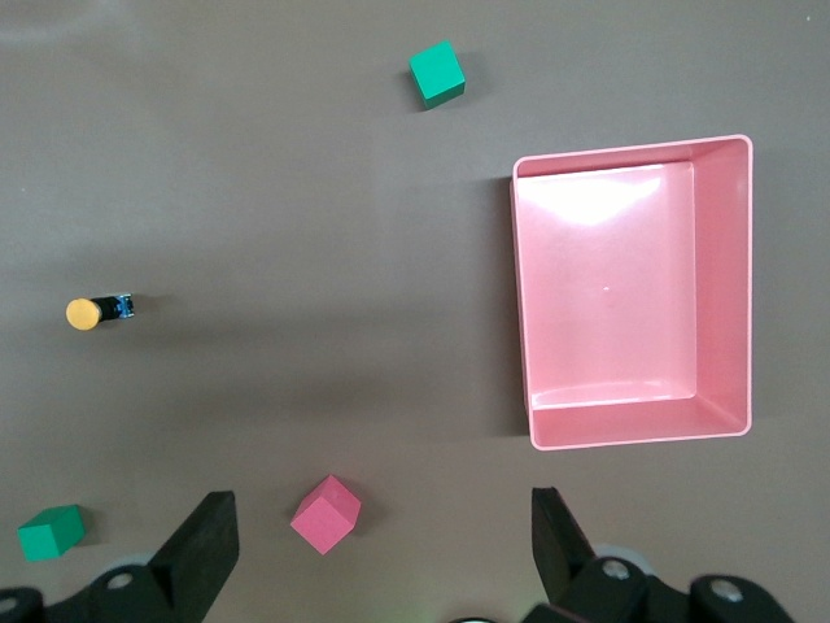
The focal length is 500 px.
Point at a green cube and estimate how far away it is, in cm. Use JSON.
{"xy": [436, 70], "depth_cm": 55.4}
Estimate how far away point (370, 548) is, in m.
0.706
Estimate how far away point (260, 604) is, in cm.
73.2
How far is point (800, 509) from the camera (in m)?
0.661
